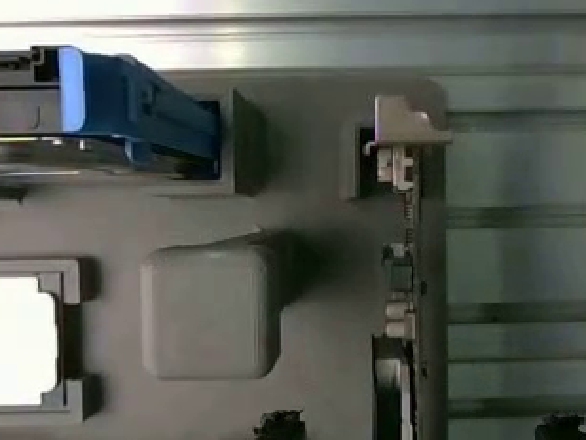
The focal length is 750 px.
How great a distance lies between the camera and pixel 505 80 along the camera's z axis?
11.73 inches

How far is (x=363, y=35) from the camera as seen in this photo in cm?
30.4

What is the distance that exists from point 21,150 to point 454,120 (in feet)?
0.606

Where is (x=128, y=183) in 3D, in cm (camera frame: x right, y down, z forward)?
(-6.5, -1.5, 30.8)

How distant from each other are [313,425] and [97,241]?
11.5 centimetres

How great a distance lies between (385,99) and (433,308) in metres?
0.142

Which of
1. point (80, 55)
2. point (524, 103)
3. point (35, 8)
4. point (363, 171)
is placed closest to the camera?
point (80, 55)

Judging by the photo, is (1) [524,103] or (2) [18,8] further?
(2) [18,8]

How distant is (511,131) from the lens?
0.299m

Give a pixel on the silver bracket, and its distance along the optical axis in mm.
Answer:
[402, 129], 180 mm

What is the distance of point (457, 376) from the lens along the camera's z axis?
0.305 meters

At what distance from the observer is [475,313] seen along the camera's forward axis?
303 mm

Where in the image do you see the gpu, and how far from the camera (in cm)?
(399,401), 22.6 cm

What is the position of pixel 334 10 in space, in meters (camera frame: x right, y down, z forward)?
(0.017, -0.085, 0.305)

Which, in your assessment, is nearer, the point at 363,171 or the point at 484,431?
the point at 363,171

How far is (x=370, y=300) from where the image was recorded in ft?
0.991

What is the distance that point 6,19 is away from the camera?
32.0 cm

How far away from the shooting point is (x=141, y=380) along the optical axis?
12.23 inches

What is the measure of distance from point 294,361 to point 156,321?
0.147 metres
